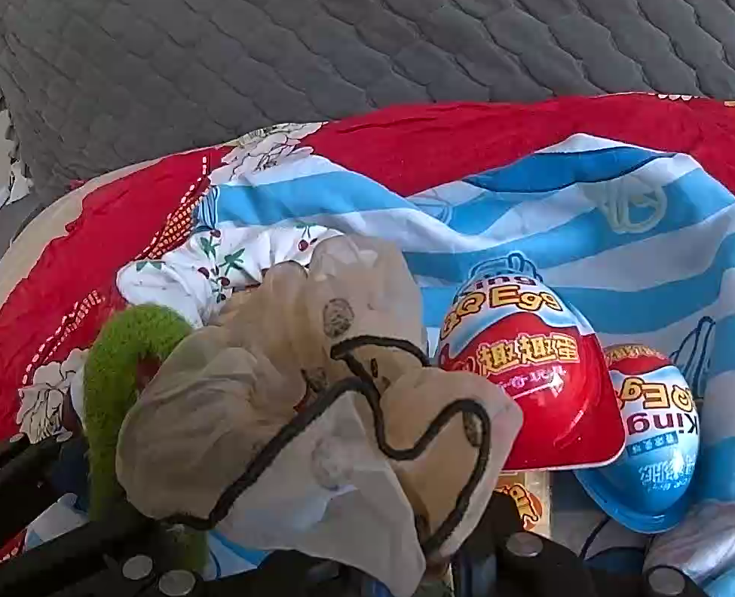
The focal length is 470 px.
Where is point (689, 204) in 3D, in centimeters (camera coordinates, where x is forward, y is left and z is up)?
(15.8, -13.3, 4.3)

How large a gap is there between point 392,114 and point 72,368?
330 mm

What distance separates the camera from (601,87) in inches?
15.83

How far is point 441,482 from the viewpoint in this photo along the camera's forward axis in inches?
3.04

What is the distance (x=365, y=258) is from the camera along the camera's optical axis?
103mm

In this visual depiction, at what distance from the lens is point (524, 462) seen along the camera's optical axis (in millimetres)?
118

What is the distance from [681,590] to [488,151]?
0.30m

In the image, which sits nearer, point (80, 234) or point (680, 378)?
point (680, 378)

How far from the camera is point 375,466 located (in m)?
0.08

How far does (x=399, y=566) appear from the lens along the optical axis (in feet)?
0.23

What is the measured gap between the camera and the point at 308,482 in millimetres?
74

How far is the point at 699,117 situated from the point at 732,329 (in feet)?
0.85

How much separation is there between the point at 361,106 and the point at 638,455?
18.03 inches

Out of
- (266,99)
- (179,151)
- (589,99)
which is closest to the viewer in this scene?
(589,99)

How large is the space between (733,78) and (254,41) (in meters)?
0.53

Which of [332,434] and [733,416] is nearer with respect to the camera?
[332,434]

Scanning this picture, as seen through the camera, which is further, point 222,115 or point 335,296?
point 222,115

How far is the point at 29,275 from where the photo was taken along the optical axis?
37.5 cm

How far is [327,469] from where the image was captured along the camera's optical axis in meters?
0.07

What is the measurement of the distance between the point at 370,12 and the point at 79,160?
466 millimetres

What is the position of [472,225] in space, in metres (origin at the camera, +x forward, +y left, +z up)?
(0.211, -0.048, 0.035)

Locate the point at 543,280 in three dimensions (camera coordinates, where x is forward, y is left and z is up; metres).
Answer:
(0.205, -0.082, 0.009)

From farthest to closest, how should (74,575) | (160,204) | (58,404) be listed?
(160,204), (58,404), (74,575)
